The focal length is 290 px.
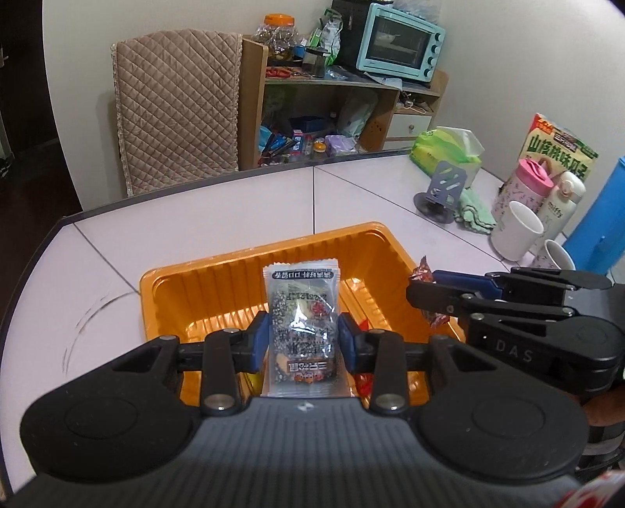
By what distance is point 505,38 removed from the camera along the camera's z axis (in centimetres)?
73.9

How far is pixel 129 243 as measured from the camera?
0.346 m

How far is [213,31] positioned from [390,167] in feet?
2.364

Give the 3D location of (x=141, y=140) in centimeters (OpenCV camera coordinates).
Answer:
(-55.9, -36.2, 82.5)

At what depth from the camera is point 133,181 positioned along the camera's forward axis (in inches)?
35.48

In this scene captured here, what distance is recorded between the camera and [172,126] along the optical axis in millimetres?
860

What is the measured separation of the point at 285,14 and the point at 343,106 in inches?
20.77

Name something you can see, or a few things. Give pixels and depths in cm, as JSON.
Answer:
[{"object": "orange tray", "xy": [187, 288], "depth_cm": 26.4}, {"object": "silver packet", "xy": [300, 313], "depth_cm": 15.2}]

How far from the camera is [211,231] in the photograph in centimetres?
38.7

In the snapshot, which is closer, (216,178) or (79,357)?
(79,357)

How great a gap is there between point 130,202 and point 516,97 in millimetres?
1323

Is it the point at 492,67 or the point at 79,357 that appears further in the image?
the point at 492,67

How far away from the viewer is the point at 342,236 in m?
0.319

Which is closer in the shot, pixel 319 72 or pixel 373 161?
pixel 373 161

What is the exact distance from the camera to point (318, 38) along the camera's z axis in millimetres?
1006

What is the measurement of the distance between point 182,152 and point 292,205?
70.5cm

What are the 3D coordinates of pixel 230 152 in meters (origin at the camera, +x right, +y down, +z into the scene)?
(-0.286, -0.359, 1.032)

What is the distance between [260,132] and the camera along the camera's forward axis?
0.988 meters
